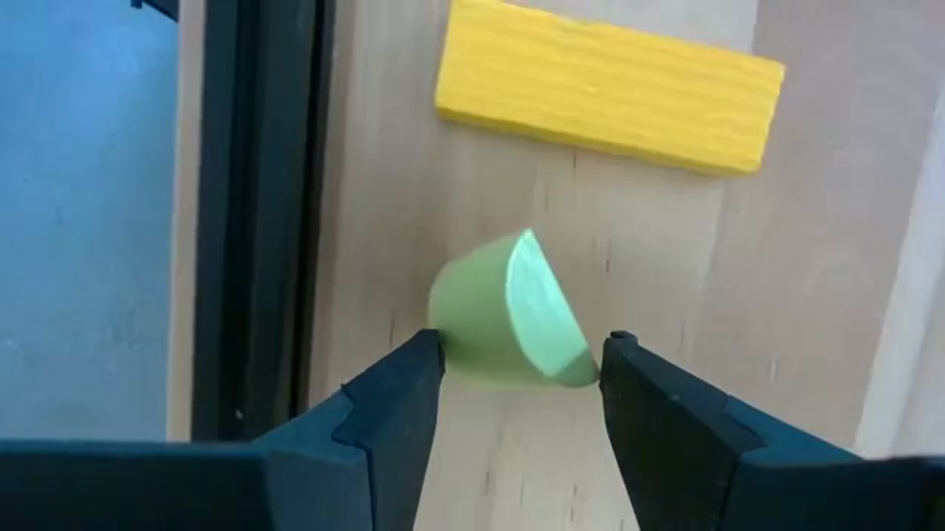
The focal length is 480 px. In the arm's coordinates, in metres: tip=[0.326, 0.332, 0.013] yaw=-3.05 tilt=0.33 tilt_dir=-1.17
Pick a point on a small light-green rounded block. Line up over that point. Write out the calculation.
Small light-green rounded block: at (507, 313)
Spot straight below the gripper: (521, 354)
Offset right in the image ≈ -0.002 m
Offset up in the image ≈ 0.011 m
Image right, in the arm's axes = (cos(yaw), sin(yaw)) = (cos(-3.05), sin(-3.05)) = (-0.996, -0.091)
Image up, in the arm's axes = (-sin(yaw), cos(yaw)) = (0.091, -0.996)
Move = offset right · image right + offset up · image up = -0.002 · (-0.996, -0.091) + 0.011 · (0.091, -0.996) = (0.003, -0.011) m
New position = tip + move = (0.326, 0.332) + (0.003, -0.011) = (0.329, 0.321) m
Distance to move = √(0.003² + (-0.011)²) = 0.011 m
Already lined up (within 0.02 m)? 0.011 < 0.02, so yes
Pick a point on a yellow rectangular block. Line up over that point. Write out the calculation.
Yellow rectangular block: at (609, 87)
Spot straight below the gripper: (521, 354)
Offset right in the image ≈ 0.020 m
Offset up in the image ≈ 0.059 m
Image right, in the arm's axes = (cos(yaw), sin(yaw)) = (cos(-3.05), sin(-3.05)) = (-0.996, -0.091)
Image up, in the arm's axes = (-sin(yaw), cos(yaw)) = (0.091, -0.996)
Move = offset right · image right + offset up · image up = 0.020 · (-0.996, -0.091) + 0.059 · (0.091, -0.996) = (-0.015, -0.061) m
New position = tip + move = (0.326, 0.332) + (-0.015, -0.061) = (0.311, 0.271) m
Distance to move = √((-0.015)² + (-0.061)²) = 0.063 m
Already lined up (within 0.02 m)? 0.063 ≥ 0.02, so no
